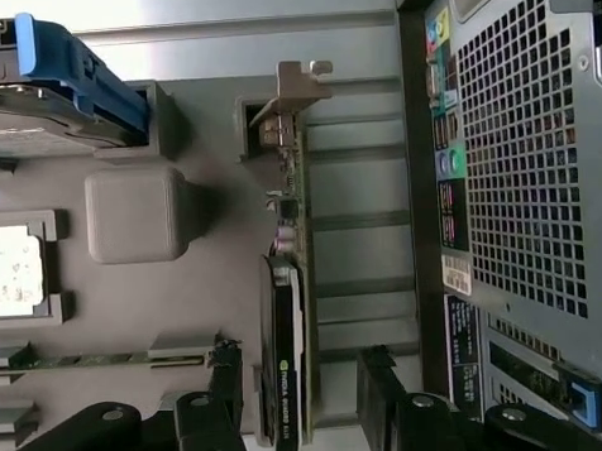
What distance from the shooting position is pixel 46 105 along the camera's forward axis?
0.494 ft

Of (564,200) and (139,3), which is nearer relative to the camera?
(564,200)

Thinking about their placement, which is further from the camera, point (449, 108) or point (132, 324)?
point (132, 324)

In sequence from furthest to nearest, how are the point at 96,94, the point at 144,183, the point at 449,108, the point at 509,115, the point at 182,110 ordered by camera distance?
the point at 182,110 → the point at 449,108 → the point at 509,115 → the point at 96,94 → the point at 144,183

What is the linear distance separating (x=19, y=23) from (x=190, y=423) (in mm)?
108

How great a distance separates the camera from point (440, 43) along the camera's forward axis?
0.259 meters

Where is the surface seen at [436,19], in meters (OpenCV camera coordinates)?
(0.071, -0.108, 0.260)

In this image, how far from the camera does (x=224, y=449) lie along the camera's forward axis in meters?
0.087

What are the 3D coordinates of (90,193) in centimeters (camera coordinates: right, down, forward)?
(-6.3, -1.0, 14.6)

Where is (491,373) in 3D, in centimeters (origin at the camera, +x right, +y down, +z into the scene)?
(10.4, 8.1, 28.1)

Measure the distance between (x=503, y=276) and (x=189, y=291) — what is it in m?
0.169

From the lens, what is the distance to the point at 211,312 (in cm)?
29.0

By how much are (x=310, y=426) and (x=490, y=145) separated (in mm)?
146

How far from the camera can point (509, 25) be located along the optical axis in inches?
7.55

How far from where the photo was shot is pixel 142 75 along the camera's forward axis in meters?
0.285

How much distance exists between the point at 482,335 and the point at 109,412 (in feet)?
0.775

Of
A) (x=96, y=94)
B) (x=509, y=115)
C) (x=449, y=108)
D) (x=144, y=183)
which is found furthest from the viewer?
(x=449, y=108)

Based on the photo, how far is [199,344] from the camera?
27.4 centimetres

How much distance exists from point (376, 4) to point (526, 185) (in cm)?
15.6

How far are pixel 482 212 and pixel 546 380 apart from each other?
0.075 meters

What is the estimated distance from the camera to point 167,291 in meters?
0.288

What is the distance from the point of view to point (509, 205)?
0.205 metres

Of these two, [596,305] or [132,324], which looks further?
[132,324]
